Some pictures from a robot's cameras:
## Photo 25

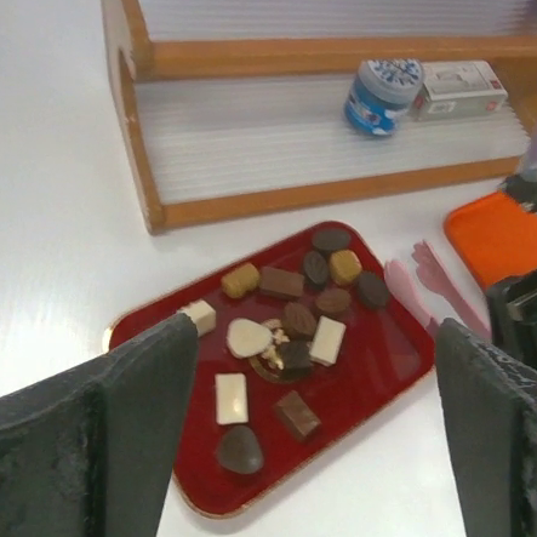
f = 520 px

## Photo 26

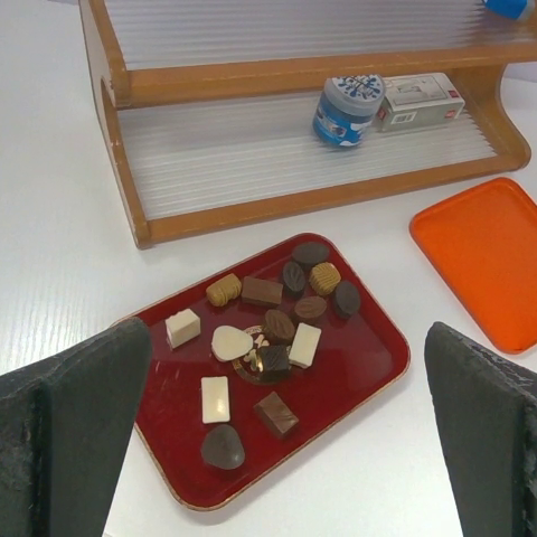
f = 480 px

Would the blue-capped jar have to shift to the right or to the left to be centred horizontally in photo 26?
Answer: Left.
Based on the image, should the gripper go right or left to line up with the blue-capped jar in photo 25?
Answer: Right.
